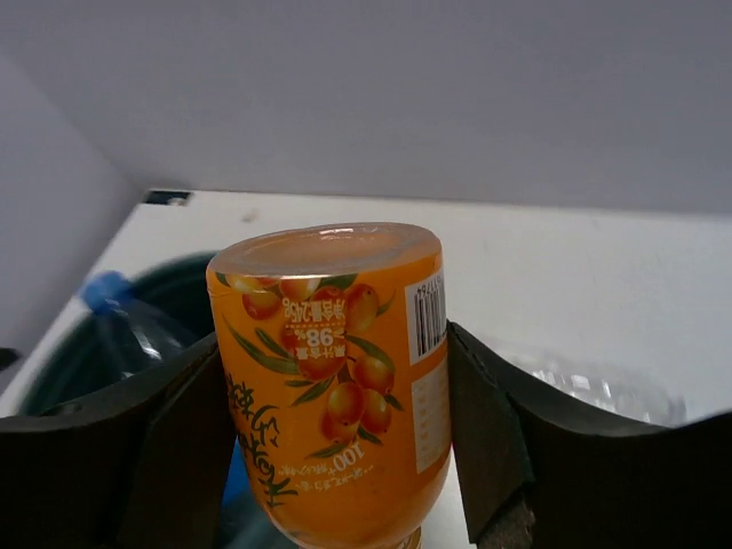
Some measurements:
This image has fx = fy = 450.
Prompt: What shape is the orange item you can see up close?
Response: It is roughly cylindrical, with a flat, round end facing up and a narrowing lower part.

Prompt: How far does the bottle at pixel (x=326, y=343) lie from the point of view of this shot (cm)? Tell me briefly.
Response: Close to 9.9 centimetres.

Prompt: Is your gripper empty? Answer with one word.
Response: No

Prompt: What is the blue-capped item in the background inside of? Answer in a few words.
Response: A dark round container

